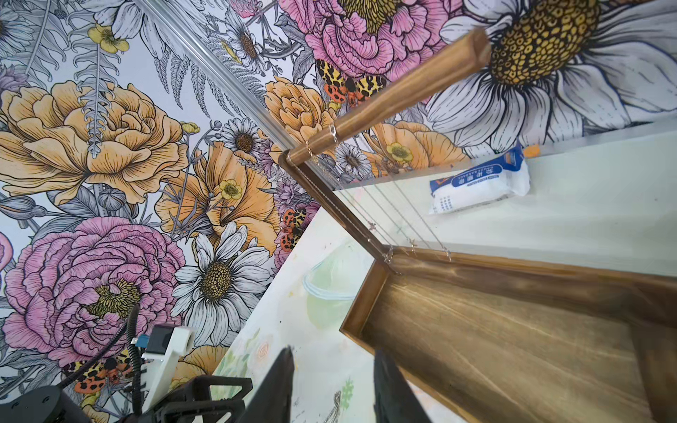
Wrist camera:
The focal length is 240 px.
How far does the TCP still need to travel forward to reach the level of the wooden rod located at x=464, y=56 in centimeters? Leave out the unit.
6.7

up or down, gripper frame, gripper line to the wooden rod located at x=464, y=56, how far
(in centimeters) Leave out the unit. Use signs: + is up.
+10.3

How far must the arm move sideways so the gripper is aligned with the wooden rod located at x=464, y=56 in centimeters? Leave out the unit. Use signs: + is right.
+6.0

